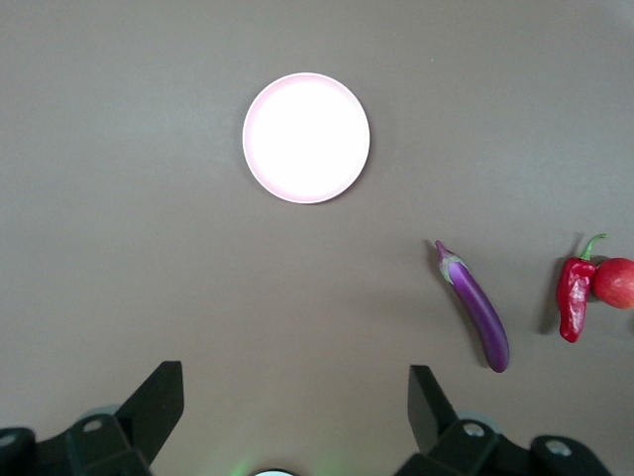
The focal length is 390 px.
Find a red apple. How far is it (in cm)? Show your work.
Location: (616, 283)
Edge pixels: (613, 258), (613, 305)
Size in pixels = 305 - 258 = 47 px
Real size: about 7.4 cm
Depth = focal length * real size / size in pixels = 390 * 7.4 / 47 = 61.4 cm
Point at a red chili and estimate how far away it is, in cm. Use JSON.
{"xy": [575, 297], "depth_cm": 60.8}
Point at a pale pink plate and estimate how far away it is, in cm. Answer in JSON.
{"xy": [306, 138], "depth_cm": 61.4}
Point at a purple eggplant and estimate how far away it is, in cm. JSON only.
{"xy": [477, 313], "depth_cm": 62.2}
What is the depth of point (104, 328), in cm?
68.7
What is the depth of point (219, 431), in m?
0.71
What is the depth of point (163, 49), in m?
0.61
